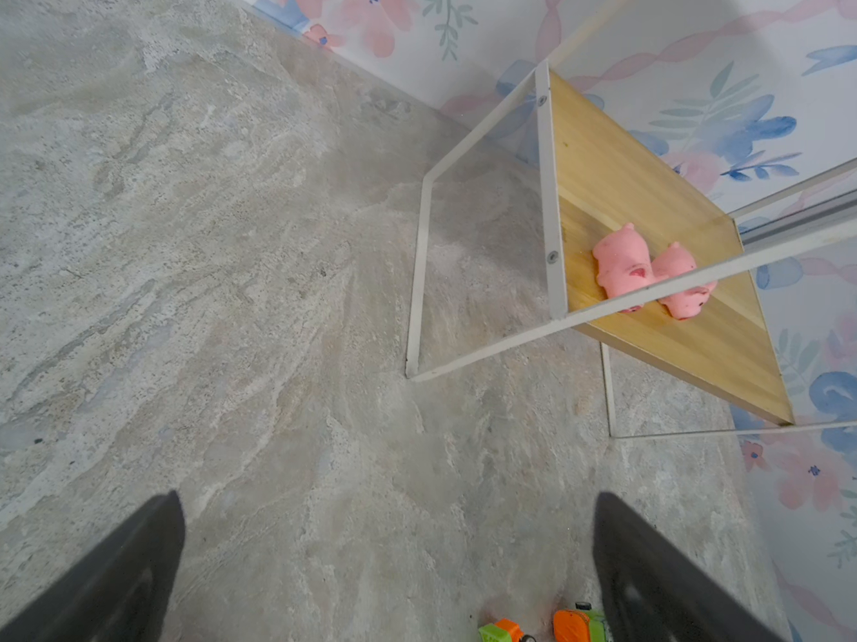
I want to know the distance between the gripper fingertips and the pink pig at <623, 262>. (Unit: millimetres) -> 223 mm
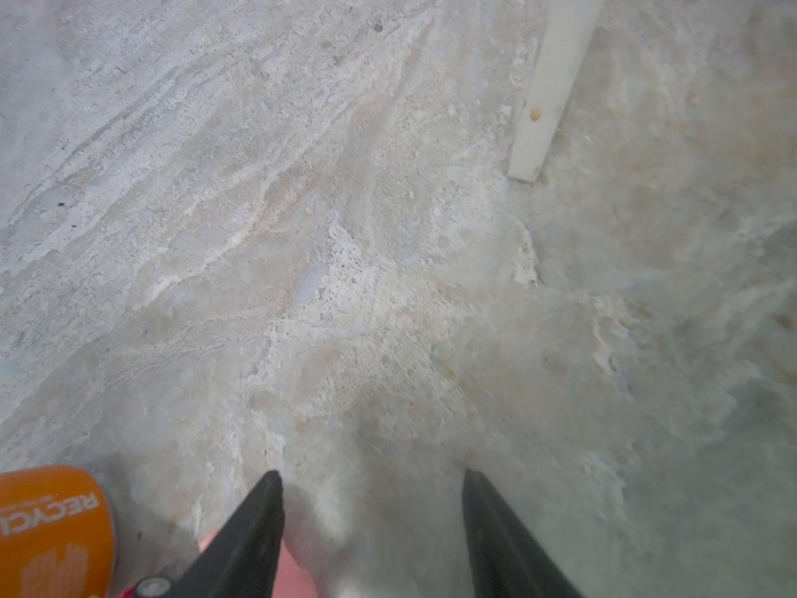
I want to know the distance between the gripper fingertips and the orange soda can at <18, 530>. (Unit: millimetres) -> 113 mm
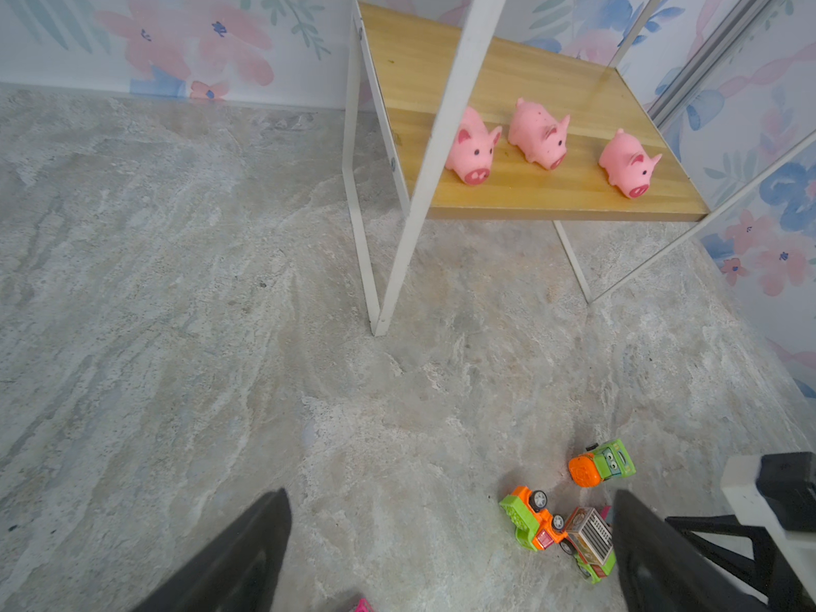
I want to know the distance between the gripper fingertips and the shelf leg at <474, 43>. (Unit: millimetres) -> 149 mm
